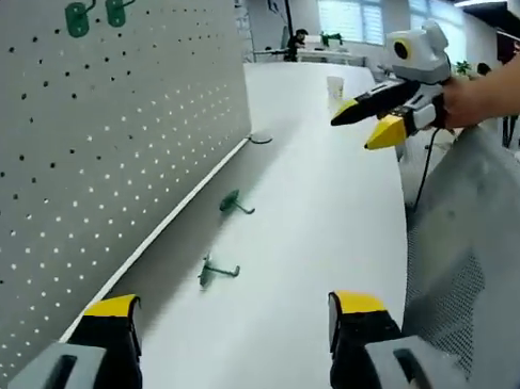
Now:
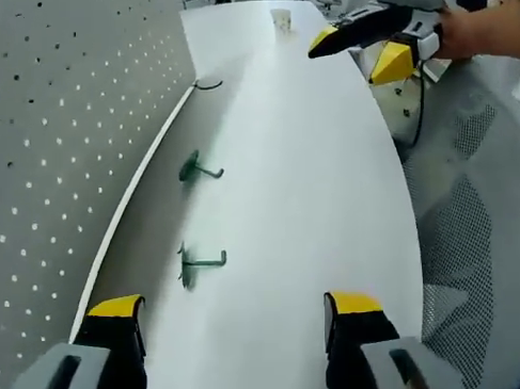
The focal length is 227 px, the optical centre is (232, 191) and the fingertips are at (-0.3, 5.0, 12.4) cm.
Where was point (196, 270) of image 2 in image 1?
[213, 275]
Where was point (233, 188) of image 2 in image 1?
[259, 223]
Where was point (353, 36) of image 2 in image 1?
[373, 108]
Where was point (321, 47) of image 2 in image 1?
[343, 117]
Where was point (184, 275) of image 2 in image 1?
[202, 276]
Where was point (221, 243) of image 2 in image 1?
[239, 261]
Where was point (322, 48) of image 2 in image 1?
[344, 118]
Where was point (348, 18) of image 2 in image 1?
[368, 92]
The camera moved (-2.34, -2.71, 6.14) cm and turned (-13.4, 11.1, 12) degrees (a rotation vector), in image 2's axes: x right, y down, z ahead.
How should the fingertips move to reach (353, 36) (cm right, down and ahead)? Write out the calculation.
Match in image 1: (373, 108)
Lens distortion: too large to triangulate
Depth by eye ~ 16.6 cm
Right of the camera ~ 12.4 cm
Down from the camera ~ -15.9 cm
From the fingertips = (right, down, depth) - fingertips = (12.4, -15.9, 16.6) - (-0.3, 5.0, 12.4) = (12.7, -20.9, 4.2) cm
Would the fingertips close on that exact spot? no
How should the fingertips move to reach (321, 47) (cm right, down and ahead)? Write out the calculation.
Match in image 1: (343, 117)
Lens distortion: too large to triangulate
Depth by eye ~ 18.0 cm
Right of the camera ~ 8.9 cm
Down from the camera ~ -14.5 cm
From the fingertips = (right, down, depth) - fingertips = (8.9, -14.5, 18.0) - (-0.3, 5.0, 12.4) = (9.2, -19.5, 5.6) cm
Would the fingertips close on that exact spot? no
